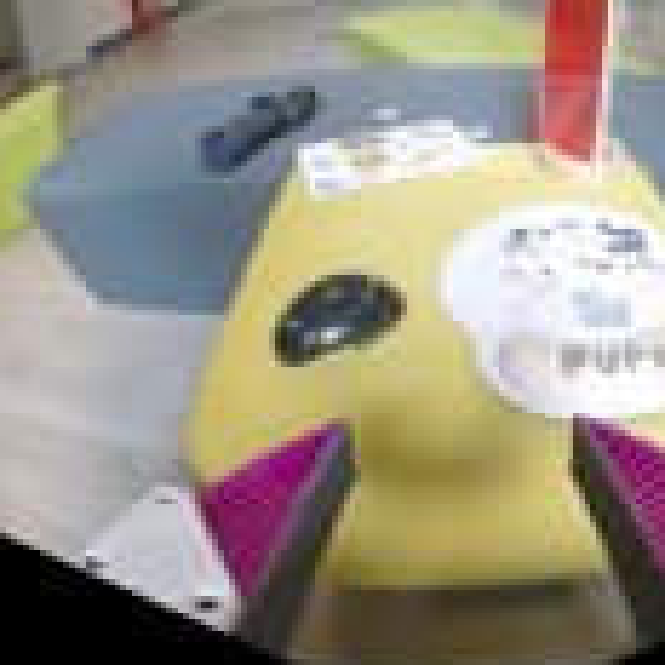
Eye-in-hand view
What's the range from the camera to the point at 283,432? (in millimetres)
327
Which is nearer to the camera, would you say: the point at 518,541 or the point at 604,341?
point at 604,341
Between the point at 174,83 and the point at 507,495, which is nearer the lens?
point at 507,495
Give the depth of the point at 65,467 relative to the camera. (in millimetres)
830
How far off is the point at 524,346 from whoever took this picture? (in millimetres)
317
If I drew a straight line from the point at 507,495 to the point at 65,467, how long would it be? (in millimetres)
842
